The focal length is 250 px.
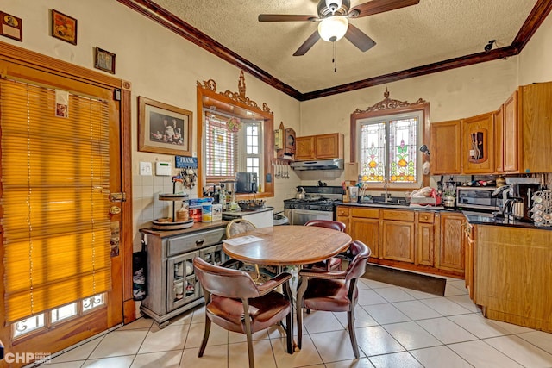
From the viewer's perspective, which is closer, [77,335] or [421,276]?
[77,335]

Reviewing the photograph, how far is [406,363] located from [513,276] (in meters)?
1.37

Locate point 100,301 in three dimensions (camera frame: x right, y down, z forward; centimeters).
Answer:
(-151, 101, 216)

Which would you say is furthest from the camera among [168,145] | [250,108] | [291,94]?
[291,94]

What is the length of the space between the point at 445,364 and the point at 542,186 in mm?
1948

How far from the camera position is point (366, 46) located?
8.30 feet

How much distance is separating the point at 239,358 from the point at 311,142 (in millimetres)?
3737

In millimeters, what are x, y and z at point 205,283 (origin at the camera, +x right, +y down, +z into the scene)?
(-429, 610, 1523)

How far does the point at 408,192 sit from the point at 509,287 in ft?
6.43

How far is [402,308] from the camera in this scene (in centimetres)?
254

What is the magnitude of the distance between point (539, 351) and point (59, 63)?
13.9ft

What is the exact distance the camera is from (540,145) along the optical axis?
221 centimetres

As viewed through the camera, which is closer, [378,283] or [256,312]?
[256,312]

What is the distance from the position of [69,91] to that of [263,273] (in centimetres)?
233

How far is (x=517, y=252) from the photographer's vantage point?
2.22m

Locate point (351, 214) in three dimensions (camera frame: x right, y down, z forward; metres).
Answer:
(1.19, 0.48, 3.96)

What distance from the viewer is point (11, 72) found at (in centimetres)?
170

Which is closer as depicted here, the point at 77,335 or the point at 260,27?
the point at 77,335

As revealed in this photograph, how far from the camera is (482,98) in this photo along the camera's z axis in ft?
11.5

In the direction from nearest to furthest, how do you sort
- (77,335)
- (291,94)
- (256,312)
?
1. (256,312)
2. (77,335)
3. (291,94)

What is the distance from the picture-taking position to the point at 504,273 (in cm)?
228

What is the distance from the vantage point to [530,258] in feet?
7.13

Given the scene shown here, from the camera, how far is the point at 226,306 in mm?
1702
